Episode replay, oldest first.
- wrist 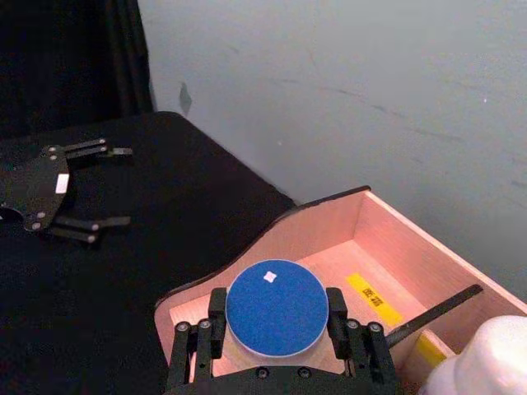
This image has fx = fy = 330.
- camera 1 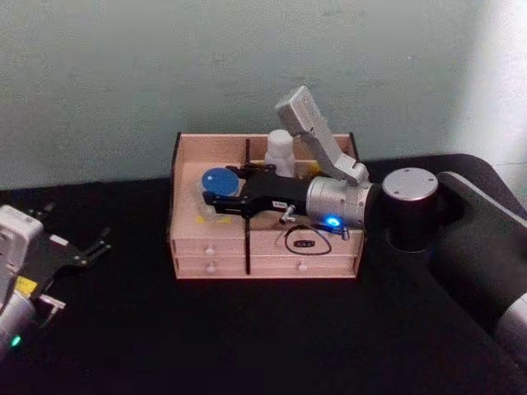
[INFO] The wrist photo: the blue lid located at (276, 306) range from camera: 147mm.
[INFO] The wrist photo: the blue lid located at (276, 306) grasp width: 46mm.
